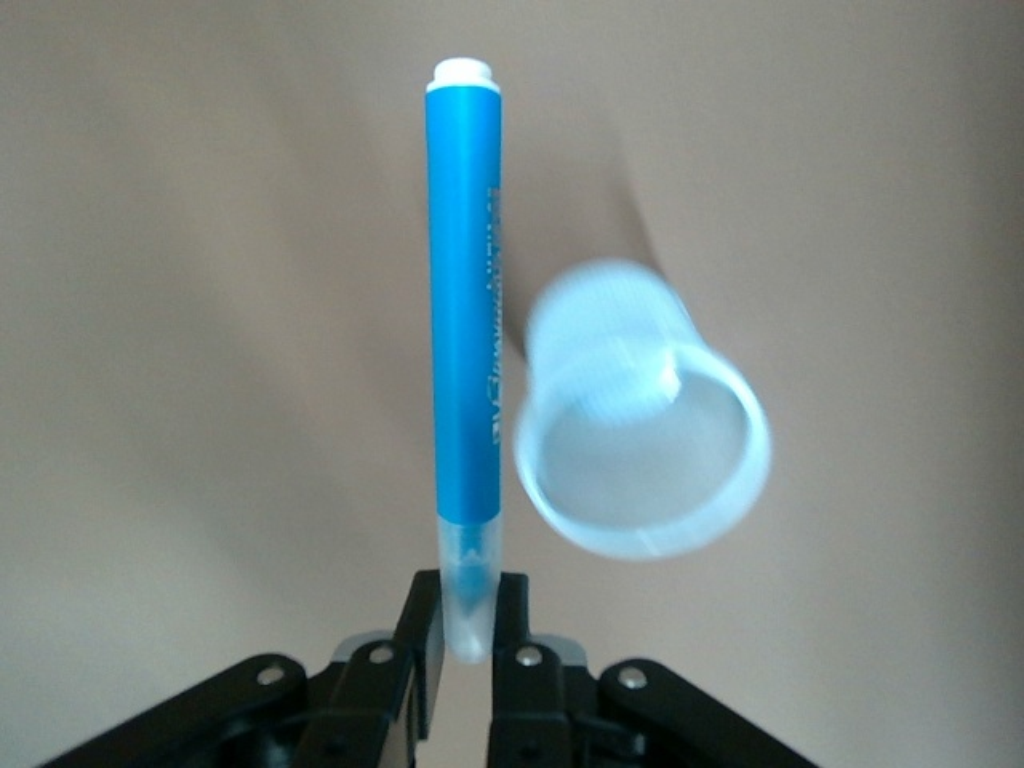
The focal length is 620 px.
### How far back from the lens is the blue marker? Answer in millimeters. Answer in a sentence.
Looking through the camera, the blue marker is about 110 millimetres away.

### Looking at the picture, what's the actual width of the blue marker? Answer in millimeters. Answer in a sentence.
For the blue marker, the width is 14 millimetres.

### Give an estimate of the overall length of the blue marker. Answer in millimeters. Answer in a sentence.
Measured end to end, the blue marker is approximately 131 millimetres.

